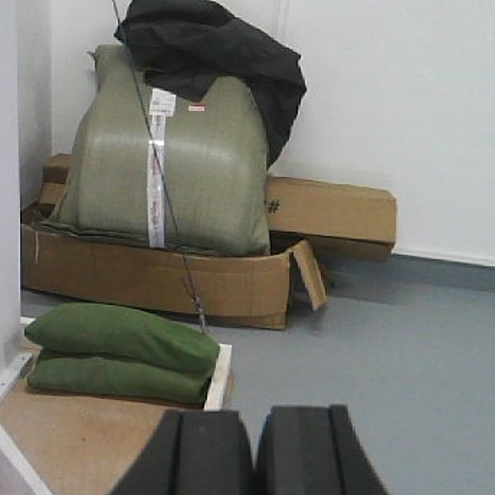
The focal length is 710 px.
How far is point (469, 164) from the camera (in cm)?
250.8
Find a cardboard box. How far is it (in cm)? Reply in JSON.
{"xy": [143, 271], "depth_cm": 212.2}
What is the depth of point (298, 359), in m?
2.066
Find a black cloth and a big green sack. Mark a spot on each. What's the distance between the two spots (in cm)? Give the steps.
Black cloth: pixel (220, 42), depth ~ 211.4 cm
Big green sack: pixel (163, 151), depth ~ 204.1 cm
Offset in the image plane ~ 37.2 cm
Depth offset = 211.4 - 204.1 = 7.3 cm
Straight-line distance = sqrt(offset in the image plane**2 + depth offset**2) = sqrt(37.2**2 + 7.3**2) = 37.9 cm
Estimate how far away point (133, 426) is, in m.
1.645
